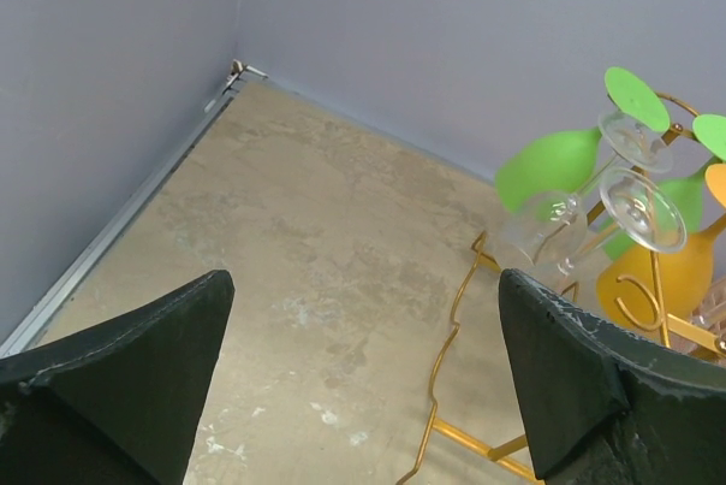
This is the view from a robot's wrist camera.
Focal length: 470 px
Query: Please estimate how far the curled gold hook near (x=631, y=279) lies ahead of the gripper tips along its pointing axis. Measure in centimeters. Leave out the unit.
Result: 6.9
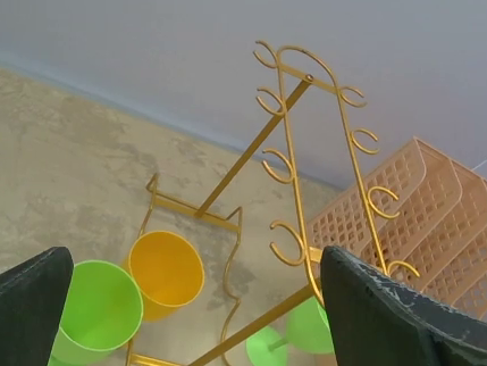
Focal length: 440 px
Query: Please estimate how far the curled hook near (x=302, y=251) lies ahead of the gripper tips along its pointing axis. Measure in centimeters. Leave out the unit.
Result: 9.5
